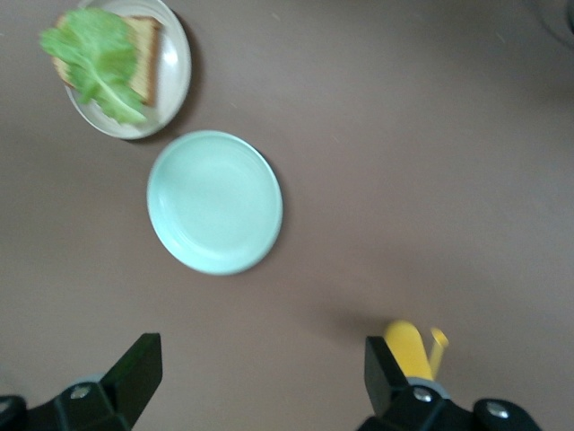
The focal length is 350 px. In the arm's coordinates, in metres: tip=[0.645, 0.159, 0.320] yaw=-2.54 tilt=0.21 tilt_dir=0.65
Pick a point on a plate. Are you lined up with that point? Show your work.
Plate: pixel (174, 67)
Where the gripper would land: (328, 230)
Error right in the image ~ -0.210 m
Error up in the image ~ 0.226 m
Image right, in the arm's axes = (cos(yaw), sin(yaw)) = (cos(-2.54), sin(-2.54)) = (-0.824, -0.566)
Image up, in the arm's axes = (-sin(yaw), cos(yaw)) = (0.566, -0.824)
Move = error right * image right + error up * image up = -0.210 * (-0.824, -0.566) + 0.226 * (0.566, -0.824) = (0.301, -0.067) m
Target = tip + move = (0.645, 0.159) + (0.301, -0.067) = (0.946, 0.092) m
Length of the move = sqrt(0.301**2 + (-0.067)**2) = 0.308 m
Lined up (within 0.02 m)? 0.308 >= 0.02, so no
